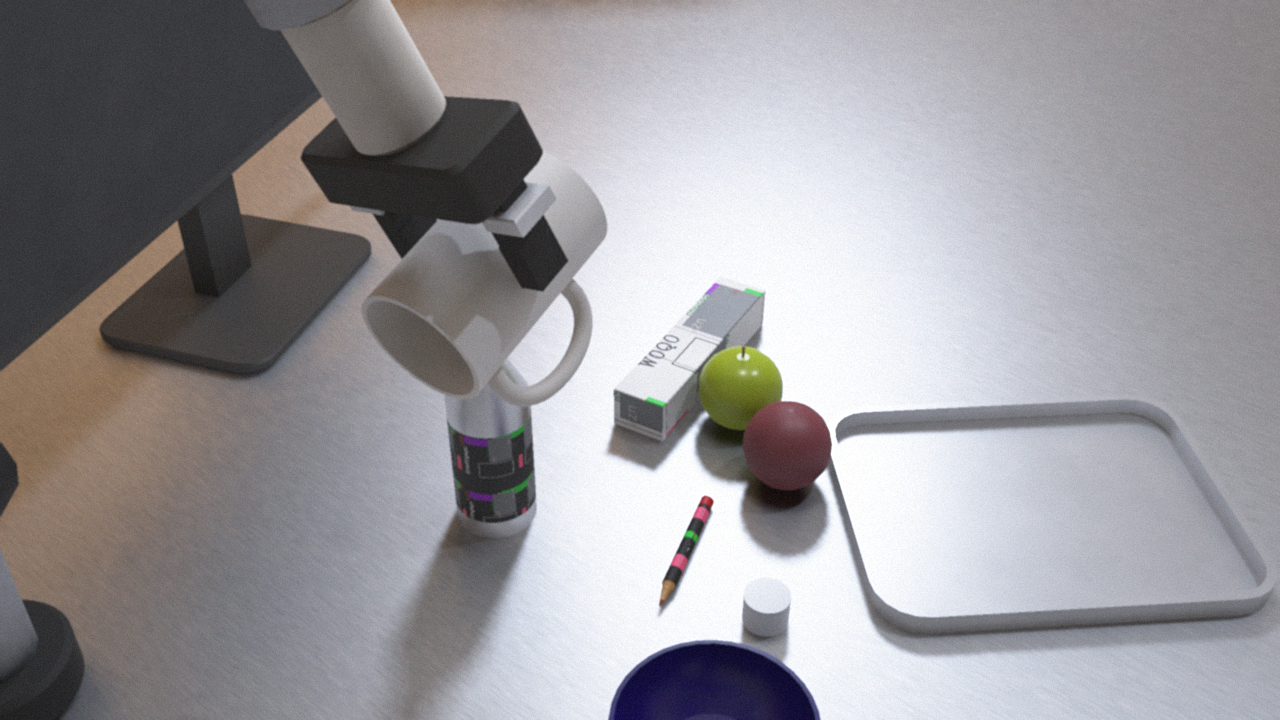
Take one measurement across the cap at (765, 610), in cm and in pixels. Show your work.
Physical span ~ 3.8 cm
Edges: (764, 635), (768, 577)
Span in the image = sqrt((768 - 764)**2 + (635 - 577)**2) = 58 px
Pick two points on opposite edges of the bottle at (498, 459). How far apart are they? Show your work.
Physical span ~ 5.6 cm
Edges: (452, 464), (533, 456)
Span in the image = sqrt((533 - 452)**2 + (464 - 456)**2) = 81 px
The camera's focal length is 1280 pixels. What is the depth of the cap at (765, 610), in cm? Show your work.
Depth = focal length * physical span / span in the image = 1280 * 3.8 / 58 = 83.9 cm
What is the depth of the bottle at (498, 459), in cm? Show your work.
Depth = focal length * physical span / span in the image = 1280 * 5.6 / 81 = 88.5 cm
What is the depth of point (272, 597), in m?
0.875
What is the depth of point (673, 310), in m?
1.151
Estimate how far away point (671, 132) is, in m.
1.428
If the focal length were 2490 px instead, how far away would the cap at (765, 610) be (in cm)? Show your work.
Depth = focal length * physical span / span in the image = 2490 * 3.8 / 58 = 163.1 cm
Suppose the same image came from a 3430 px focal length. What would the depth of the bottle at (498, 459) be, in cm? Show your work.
Depth = focal length * physical span / span in the image = 3430 * 5.6 / 81 = 237.1 cm
